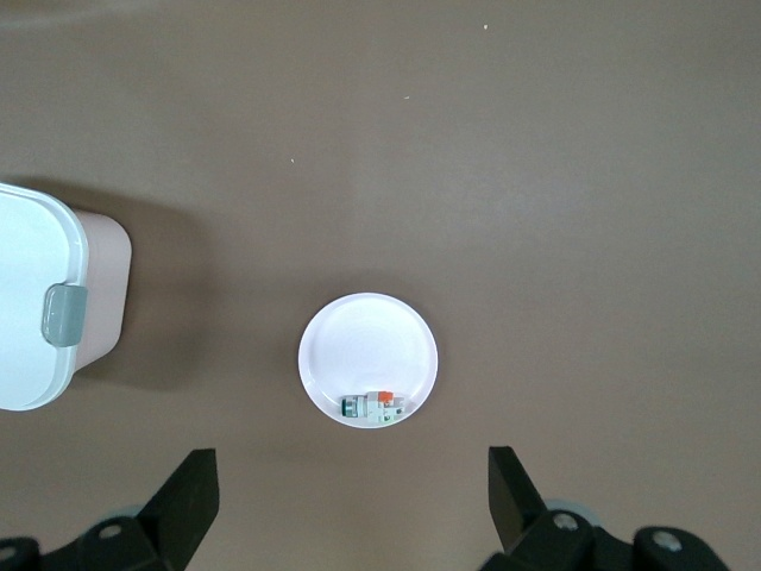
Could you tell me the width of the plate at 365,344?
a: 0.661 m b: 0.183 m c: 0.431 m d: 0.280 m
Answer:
b
